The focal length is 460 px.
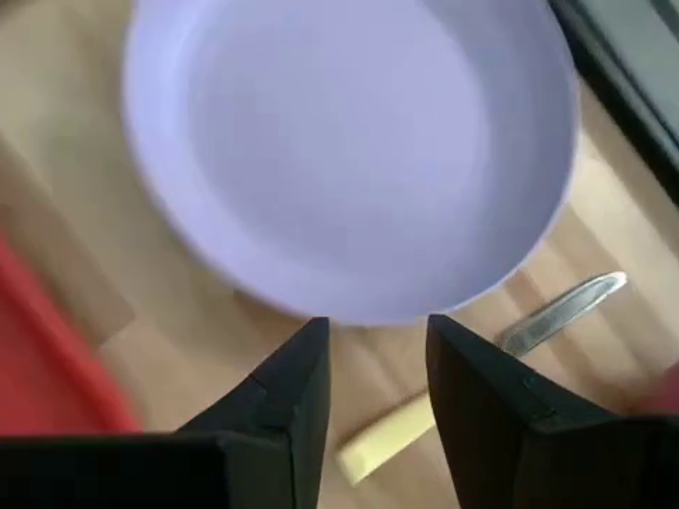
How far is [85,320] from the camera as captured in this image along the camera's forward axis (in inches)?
9.21

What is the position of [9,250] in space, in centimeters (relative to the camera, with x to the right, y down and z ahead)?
(-15.6, -0.2, 21.4)

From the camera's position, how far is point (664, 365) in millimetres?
302

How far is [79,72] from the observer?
250 mm

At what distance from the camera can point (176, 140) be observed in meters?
0.24

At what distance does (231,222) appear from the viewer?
0.815ft

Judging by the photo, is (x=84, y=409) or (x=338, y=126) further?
(x=338, y=126)

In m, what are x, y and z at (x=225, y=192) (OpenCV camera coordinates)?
(-0.063, -0.034, 0.254)

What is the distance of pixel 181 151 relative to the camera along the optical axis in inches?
9.52

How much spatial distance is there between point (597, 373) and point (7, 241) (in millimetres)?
349

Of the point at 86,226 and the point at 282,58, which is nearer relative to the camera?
the point at 86,226

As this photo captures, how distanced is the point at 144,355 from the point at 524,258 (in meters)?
0.21

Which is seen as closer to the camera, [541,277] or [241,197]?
[241,197]

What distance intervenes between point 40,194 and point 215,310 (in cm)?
11.0

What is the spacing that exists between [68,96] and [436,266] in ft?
0.74

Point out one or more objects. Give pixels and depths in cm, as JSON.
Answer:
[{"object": "yellow-handled knife", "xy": [566, 311], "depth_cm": 29.0}]

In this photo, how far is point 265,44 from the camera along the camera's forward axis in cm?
27.3

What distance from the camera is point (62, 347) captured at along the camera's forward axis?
20.9 cm
